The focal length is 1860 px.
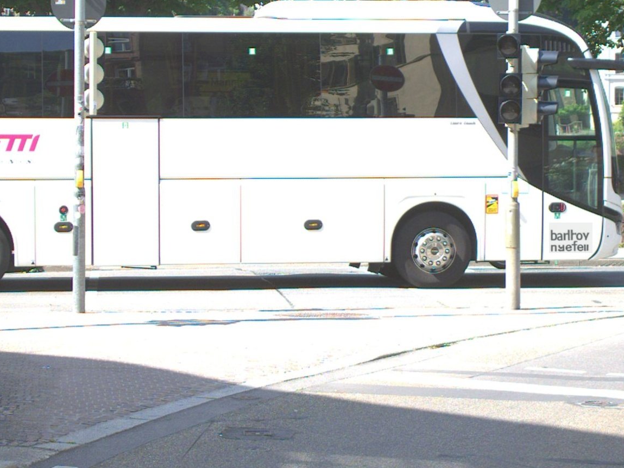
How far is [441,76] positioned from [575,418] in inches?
480

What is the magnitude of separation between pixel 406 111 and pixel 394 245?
1768 mm

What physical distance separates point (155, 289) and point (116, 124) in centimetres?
225

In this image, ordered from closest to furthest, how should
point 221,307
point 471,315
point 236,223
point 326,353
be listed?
point 326,353
point 471,315
point 221,307
point 236,223

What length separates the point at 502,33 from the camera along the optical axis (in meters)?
24.6

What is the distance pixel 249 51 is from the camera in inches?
949

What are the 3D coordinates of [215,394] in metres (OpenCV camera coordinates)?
(-0.71, 1.17, 13.60)

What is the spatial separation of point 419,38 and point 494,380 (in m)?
10.2

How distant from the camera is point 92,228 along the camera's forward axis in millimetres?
23895

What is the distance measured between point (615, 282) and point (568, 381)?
1088 centimetres

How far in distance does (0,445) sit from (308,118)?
13.9 meters

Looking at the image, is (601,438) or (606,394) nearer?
(601,438)

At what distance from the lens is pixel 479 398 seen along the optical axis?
13.9 meters

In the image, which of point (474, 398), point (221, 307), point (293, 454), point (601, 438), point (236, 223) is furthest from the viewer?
point (236, 223)

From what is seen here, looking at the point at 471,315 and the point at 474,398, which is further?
the point at 471,315

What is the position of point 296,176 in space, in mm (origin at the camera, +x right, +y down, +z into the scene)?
(-195, -741, 24218)

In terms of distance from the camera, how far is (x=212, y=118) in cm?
2402

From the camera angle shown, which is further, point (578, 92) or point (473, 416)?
point (578, 92)

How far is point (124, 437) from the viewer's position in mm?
11437

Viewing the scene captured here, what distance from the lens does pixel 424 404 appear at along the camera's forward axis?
1339 cm

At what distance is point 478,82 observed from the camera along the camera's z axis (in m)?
24.6

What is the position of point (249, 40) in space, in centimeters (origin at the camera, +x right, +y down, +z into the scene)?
(-81, -251, 2430)

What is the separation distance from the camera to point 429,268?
24.6 meters
